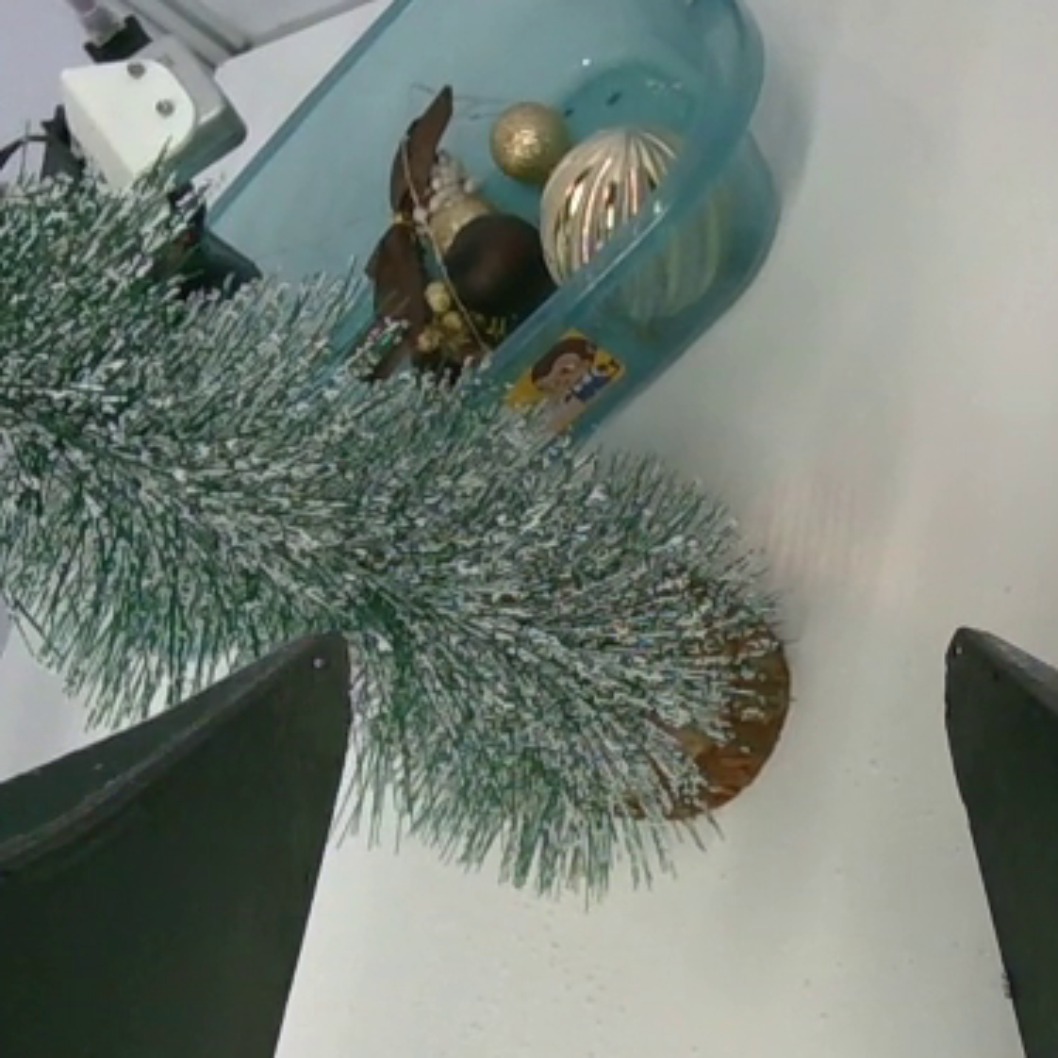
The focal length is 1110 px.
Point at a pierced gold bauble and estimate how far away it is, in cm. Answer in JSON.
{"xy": [530, 137], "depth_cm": 52.1}
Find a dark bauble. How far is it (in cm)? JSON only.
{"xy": [499, 272], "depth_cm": 49.2}
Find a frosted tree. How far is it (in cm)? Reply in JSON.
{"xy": [120, 454], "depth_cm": 23.4}
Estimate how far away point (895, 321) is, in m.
0.404
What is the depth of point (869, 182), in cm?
43.2
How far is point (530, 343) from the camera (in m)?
0.402
